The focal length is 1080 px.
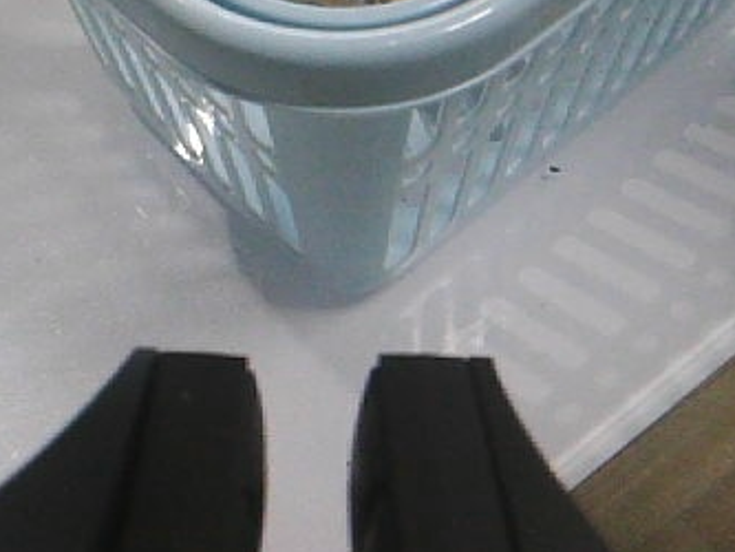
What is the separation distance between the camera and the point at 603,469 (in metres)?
0.382

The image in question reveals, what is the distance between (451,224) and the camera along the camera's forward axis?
15.45 inches

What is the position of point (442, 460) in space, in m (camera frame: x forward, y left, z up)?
(0.095, -0.006, -0.016)

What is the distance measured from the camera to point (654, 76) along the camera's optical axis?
0.448 metres

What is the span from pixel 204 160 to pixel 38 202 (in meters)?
0.077

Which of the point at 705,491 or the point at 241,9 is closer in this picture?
the point at 241,9

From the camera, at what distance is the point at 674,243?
413 mm

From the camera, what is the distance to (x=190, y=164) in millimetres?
416

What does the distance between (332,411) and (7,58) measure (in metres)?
0.212

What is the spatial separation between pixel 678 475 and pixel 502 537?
3.773ft

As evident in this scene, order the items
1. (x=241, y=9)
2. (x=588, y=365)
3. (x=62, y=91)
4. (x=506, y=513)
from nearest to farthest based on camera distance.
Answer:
(x=506, y=513)
(x=241, y=9)
(x=588, y=365)
(x=62, y=91)

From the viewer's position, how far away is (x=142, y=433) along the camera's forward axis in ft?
0.322

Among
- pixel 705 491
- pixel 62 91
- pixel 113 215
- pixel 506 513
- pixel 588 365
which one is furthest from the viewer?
pixel 705 491

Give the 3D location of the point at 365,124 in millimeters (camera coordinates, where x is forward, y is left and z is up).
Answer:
(275, 1, 39)

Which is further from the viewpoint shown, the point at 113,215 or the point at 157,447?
the point at 113,215

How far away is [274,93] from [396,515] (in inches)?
6.09

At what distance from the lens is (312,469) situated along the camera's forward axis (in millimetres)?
374

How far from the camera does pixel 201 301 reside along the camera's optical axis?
402 mm

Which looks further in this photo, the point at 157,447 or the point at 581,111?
the point at 581,111

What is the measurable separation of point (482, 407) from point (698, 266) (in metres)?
0.324

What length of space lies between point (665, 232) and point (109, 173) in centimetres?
21.7

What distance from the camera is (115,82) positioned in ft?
1.400

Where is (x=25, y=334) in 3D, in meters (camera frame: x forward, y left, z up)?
(0.395, 0.125, -0.021)
